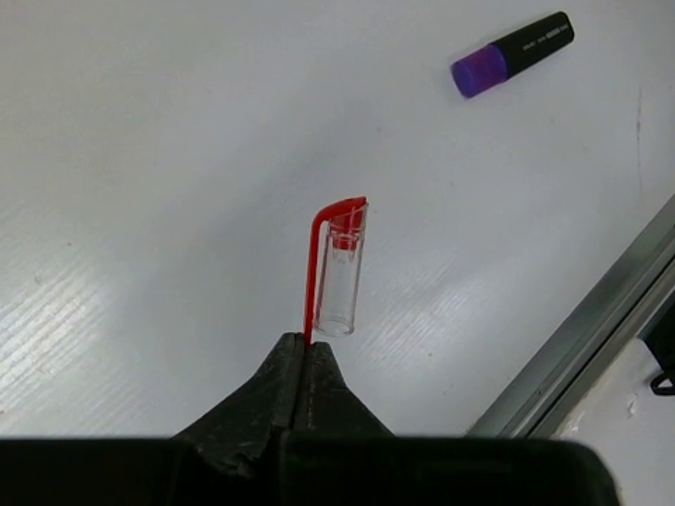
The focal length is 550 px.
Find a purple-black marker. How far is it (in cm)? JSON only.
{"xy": [505, 58], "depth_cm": 36.7}
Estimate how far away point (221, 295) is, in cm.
31.9
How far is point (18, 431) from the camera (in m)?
0.28
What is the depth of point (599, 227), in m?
0.42
